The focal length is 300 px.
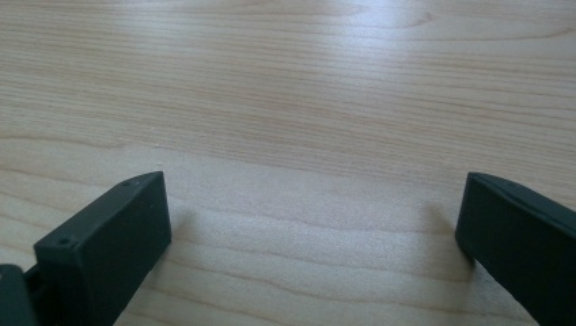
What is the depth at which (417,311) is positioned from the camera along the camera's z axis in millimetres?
84

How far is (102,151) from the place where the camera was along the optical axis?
0.361 feet

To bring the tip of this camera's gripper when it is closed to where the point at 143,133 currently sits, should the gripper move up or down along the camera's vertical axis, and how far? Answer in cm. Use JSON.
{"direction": "up", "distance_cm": 2.0}

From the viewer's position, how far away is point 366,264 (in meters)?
0.090

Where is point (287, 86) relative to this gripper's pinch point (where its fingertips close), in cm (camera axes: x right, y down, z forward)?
(-0.9, -4.1, 1.1)

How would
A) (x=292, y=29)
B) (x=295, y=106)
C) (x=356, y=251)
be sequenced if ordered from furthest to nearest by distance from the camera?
(x=292, y=29) > (x=295, y=106) > (x=356, y=251)

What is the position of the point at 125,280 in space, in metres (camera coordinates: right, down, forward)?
(-0.036, 0.026, 0.066)

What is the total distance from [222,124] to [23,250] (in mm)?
76

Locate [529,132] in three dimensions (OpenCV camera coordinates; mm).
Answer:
(92, -12, 111)

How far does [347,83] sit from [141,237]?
3.74 inches

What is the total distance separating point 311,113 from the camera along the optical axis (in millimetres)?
117

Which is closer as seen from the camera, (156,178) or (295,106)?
(156,178)

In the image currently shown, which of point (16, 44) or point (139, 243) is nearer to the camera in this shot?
point (139, 243)

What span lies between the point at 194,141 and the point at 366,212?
6.7cm

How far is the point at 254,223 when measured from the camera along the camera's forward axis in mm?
97

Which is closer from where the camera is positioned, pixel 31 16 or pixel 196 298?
pixel 196 298

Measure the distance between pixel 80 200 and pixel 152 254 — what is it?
45 millimetres

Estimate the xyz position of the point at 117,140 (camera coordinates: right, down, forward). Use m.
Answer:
(-0.065, -0.009, 0.112)

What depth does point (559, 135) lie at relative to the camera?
0.111m

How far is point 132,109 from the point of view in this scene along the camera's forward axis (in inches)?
4.68

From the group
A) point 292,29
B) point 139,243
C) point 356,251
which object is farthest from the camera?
point 292,29

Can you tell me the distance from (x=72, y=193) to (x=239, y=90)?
0.072 metres

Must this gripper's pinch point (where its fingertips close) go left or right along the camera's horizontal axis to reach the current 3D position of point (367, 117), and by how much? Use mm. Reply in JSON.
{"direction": "right", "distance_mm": 23}

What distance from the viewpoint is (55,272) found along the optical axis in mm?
53

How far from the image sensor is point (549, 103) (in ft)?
0.386

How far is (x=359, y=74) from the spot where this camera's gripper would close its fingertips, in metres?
0.053

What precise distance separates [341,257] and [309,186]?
0.084 feet
